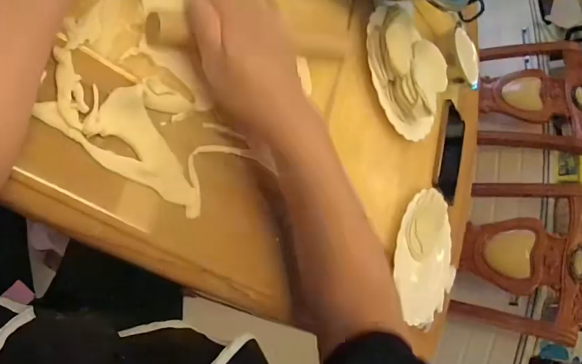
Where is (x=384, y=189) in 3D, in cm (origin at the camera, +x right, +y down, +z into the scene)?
(12.1, 0.9, 53.3)

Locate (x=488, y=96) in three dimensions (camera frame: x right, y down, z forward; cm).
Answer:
(82.1, -32.9, 156.2)

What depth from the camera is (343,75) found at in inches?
18.60

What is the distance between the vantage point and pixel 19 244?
501 mm

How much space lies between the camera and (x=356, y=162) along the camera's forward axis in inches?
19.32

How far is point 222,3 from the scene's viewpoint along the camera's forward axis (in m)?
0.309

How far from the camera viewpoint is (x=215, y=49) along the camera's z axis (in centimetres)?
29.2

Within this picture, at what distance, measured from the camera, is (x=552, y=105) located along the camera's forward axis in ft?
4.636

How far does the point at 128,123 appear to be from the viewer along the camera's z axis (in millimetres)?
280

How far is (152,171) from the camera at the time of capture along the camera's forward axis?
0.299m

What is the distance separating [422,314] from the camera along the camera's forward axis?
0.586 metres

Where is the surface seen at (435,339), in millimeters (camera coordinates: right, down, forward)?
(276, 270, 696)

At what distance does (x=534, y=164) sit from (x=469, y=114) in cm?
93.3
